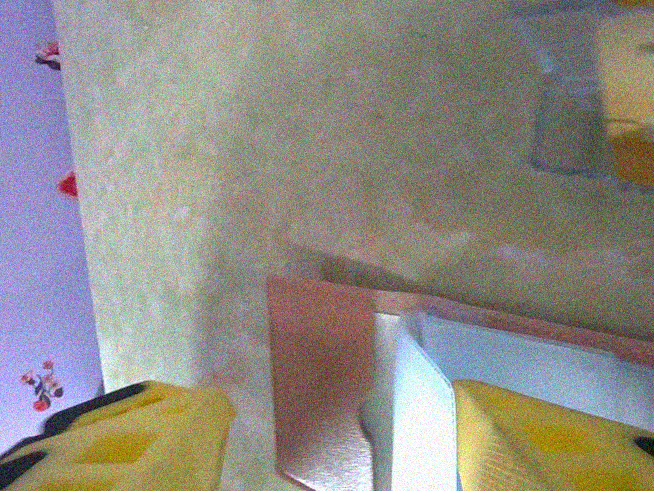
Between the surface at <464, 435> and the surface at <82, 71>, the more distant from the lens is the surface at <82, 71>.
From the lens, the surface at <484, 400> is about 7.8 cm away.
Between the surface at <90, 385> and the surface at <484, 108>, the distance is 67.1 cm.
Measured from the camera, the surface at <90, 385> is 59.2 cm away.
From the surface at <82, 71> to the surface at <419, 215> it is 43.9 cm.
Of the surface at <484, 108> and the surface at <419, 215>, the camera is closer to the surface at <484, 108>.
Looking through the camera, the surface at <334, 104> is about 16.7 cm away.
